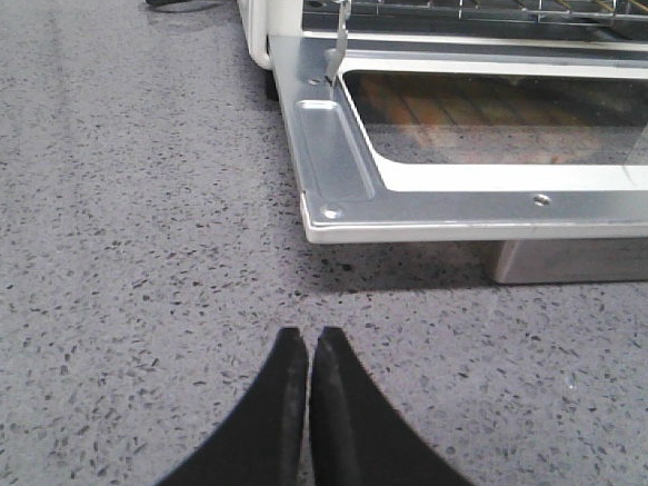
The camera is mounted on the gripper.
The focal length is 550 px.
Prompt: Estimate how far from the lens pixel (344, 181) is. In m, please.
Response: Looks like 0.188 meters.

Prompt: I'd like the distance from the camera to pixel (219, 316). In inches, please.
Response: I'd estimate 7.2 inches.

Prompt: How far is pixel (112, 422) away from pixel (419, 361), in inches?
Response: I get 3.6 inches.

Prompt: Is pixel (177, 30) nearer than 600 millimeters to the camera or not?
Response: Yes

